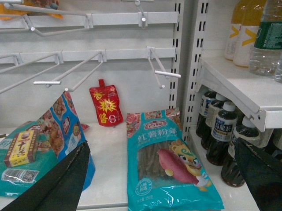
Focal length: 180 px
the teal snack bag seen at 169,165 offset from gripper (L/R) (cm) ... 6 right
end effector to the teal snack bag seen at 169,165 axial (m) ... 0.23
